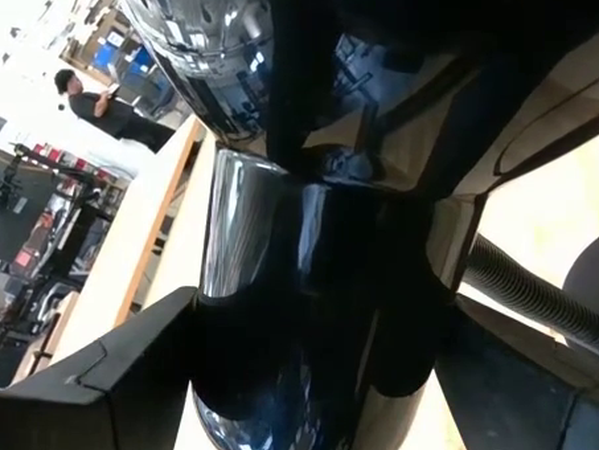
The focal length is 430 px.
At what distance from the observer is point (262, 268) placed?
0.256 ft

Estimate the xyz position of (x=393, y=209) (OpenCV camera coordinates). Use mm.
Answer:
(15, -3, 72)

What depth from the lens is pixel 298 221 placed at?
0.074m

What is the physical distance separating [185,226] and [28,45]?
378.8 cm

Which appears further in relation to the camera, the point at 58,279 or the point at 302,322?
the point at 58,279

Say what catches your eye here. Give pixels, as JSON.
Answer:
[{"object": "person", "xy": [98, 99]}]

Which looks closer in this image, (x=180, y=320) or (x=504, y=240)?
(x=180, y=320)

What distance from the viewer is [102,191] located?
9.796 feet

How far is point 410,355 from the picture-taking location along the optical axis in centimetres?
8.4

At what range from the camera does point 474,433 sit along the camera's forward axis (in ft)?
0.276

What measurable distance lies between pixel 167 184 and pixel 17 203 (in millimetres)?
1697

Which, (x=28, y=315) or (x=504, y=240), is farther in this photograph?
(x=28, y=315)

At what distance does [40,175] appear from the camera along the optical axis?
8.822 feet

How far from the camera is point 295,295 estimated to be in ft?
0.252

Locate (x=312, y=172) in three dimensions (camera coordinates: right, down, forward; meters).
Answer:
(0.002, -0.009, 0.071)

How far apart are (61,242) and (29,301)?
0.397 m

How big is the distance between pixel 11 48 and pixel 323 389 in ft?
15.753

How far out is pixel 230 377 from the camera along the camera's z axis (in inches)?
3.36
